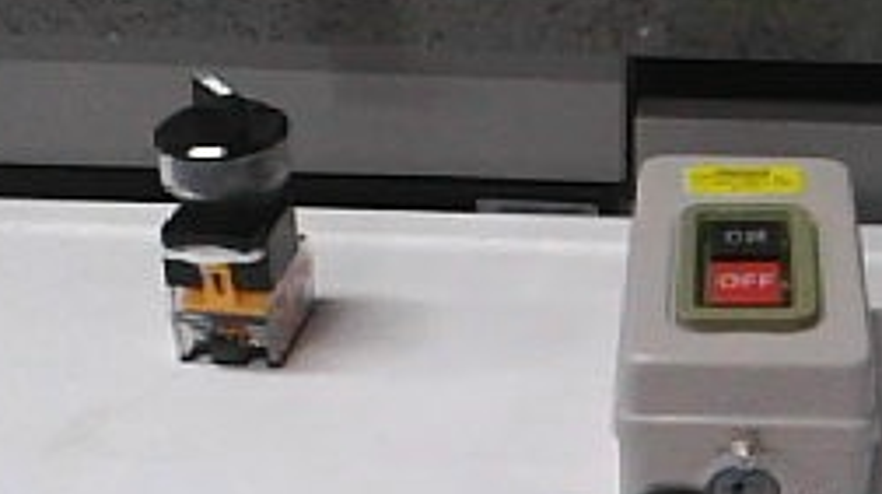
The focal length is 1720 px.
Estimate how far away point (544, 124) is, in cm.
53.7
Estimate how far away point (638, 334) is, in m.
0.388
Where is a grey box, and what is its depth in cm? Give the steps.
Pixel: (754, 345)
Opposite edges: (621, 346), (876, 346)
Size in the image = 876 - 621 = 255 px
Actual size ≈ 5.6 cm
Depth = focal length × actual size / size in the image = 1720 × 5.6 / 255 = 37.8 cm
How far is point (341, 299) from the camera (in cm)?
49.6
